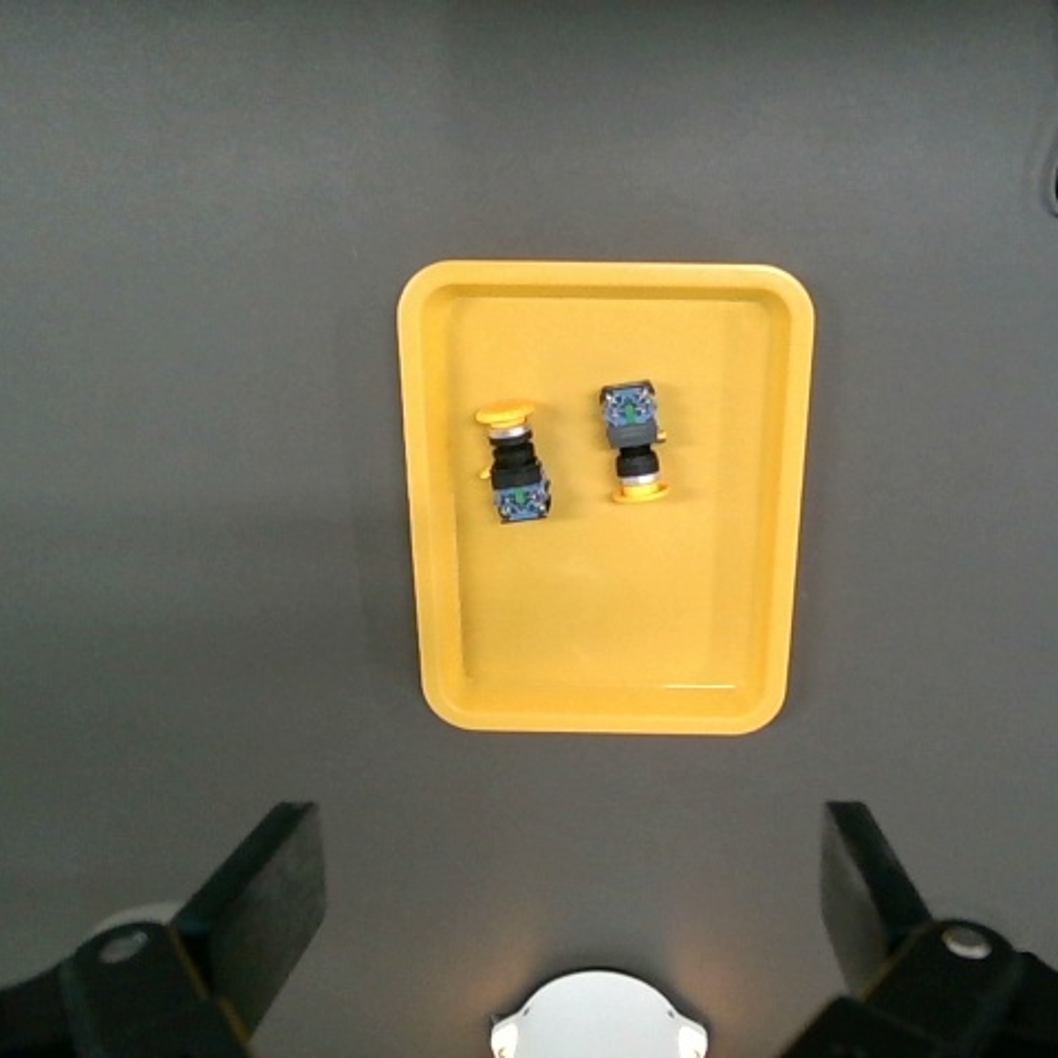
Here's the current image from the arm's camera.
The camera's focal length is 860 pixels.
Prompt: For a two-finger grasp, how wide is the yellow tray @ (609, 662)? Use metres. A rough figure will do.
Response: ~0.27 metres

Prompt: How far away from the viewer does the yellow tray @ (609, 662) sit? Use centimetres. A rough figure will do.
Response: ~65 centimetres

